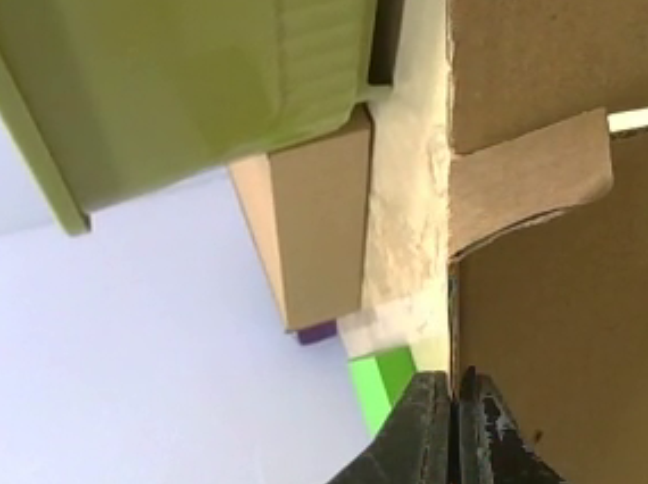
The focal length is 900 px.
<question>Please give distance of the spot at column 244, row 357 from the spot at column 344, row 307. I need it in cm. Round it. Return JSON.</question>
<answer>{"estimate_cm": 23}</answer>
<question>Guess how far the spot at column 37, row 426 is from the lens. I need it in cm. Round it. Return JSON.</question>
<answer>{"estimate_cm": 88}</answer>
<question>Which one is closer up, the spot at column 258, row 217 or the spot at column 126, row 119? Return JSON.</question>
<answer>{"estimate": "spot at column 126, row 119"}</answer>
